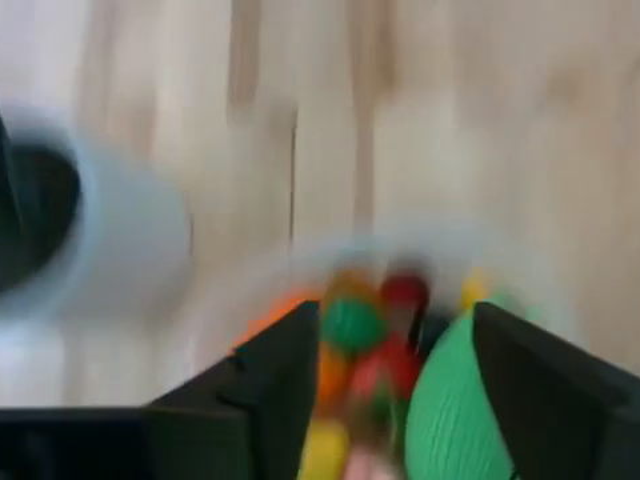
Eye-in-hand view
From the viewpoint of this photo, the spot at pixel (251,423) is 6 centimeters away.
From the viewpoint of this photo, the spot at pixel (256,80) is 32 centimeters away.
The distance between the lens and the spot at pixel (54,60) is 36 centimeters.
